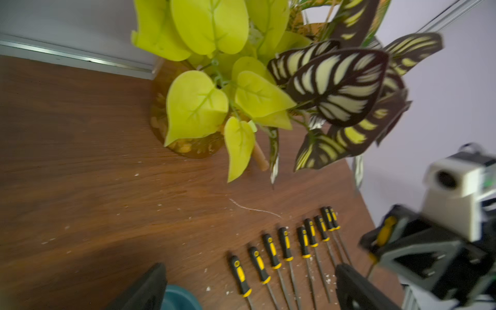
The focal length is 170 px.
Tell me which way, left or right, the TCP should go for the potted plant.
Answer:
right
How much farther forward along the tool axis is the potted plant than the fingertips?
Answer:
around 3.8 inches
by how far is the potted plant above or below the gripper axis in the wrist cam image
Answer:
3.5 inches up
